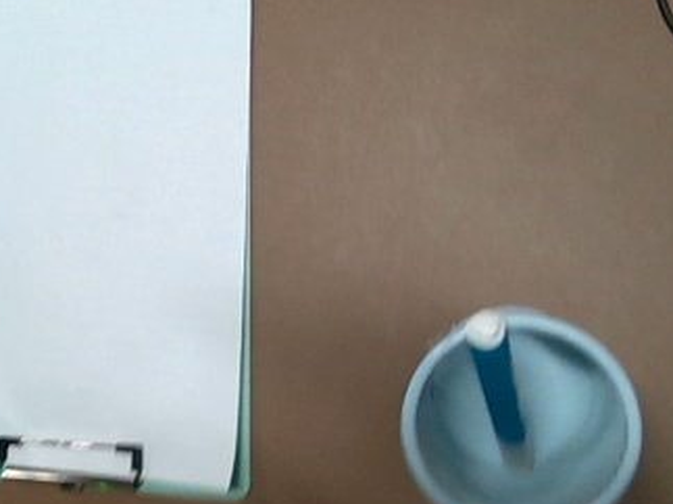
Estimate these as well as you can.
- which farther the surface at (x=521, y=200) vs the blue marker seen at (x=499, y=382): the surface at (x=521, y=200)
- straight-line distance the blue marker seen at (x=499, y=382) to the surface at (x=521, y=200): 12.0 cm
- the surface at (x=584, y=144) z-depth: 41.5 cm
- the surface at (x=413, y=338) distance from viewpoint: 42.6 cm
- distance the surface at (x=413, y=338) to the surface at (x=151, y=332): 14.7 cm
- camera range to the surface at (x=151, y=332): 45.1 cm
- estimated depth of the surface at (x=140, y=242): 45.5 cm
- the surface at (x=315, y=332) distance from lens: 43.6 cm
